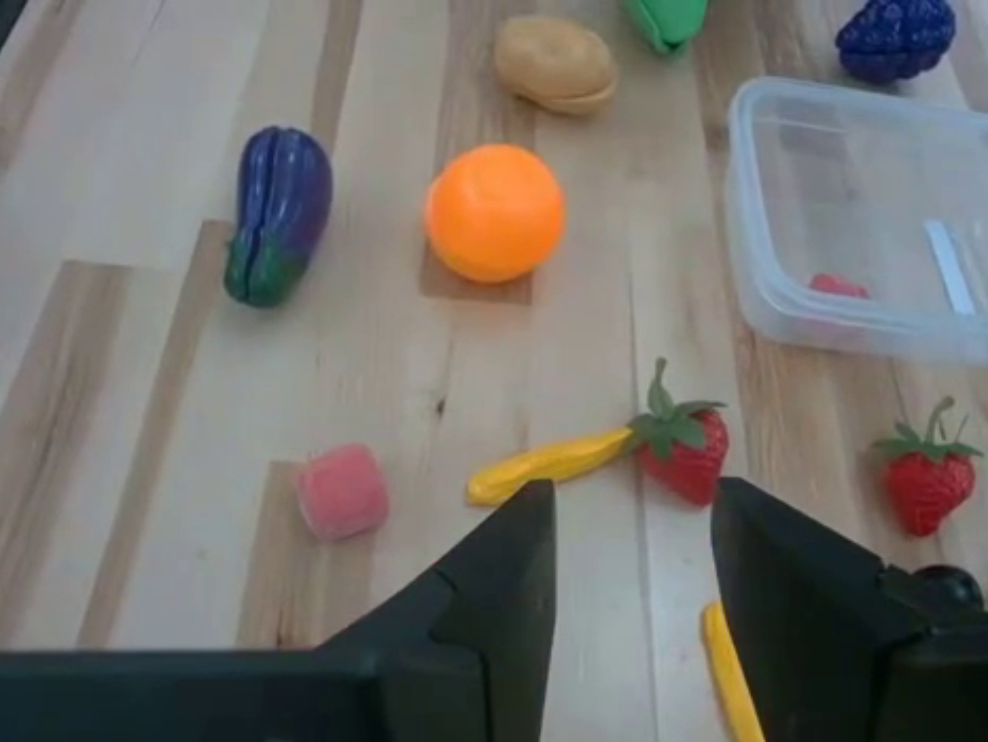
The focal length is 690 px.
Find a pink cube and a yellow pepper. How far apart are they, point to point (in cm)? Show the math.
Pink cube: at (342, 492), depth ≈ 21.5 cm
Yellow pepper: at (552, 461), depth ≈ 24.7 cm
Offset in the image plane ≈ 6.5 cm
Depth offset = 24.7 - 21.5 = 3.2 cm
Distance = √(offset in the image plane² + depth offset²) = √(6.5² + 3.2²) = 7.2 cm
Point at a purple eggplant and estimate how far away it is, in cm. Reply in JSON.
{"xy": [276, 208], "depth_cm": 25.0}
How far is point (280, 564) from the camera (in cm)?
22.3
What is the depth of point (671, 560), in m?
0.249
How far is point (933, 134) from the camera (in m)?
0.323
